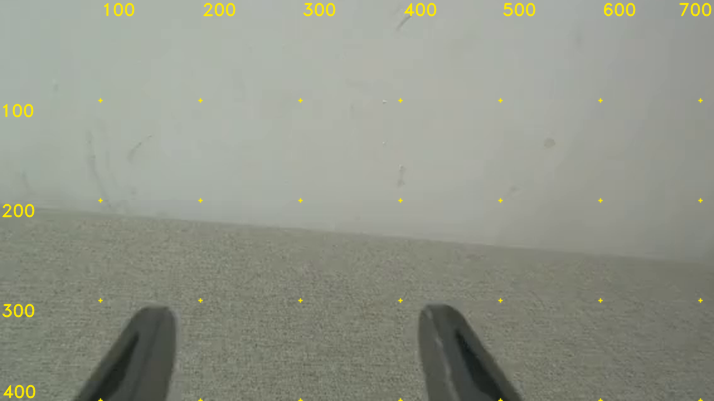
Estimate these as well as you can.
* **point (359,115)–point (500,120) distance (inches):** 5
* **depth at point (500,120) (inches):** 21
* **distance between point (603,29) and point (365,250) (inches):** 12
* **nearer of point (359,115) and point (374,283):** point (374,283)
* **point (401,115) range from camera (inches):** 21
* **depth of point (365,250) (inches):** 14
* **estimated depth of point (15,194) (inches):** 20
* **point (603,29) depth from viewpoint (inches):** 20
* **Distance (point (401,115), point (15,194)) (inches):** 13
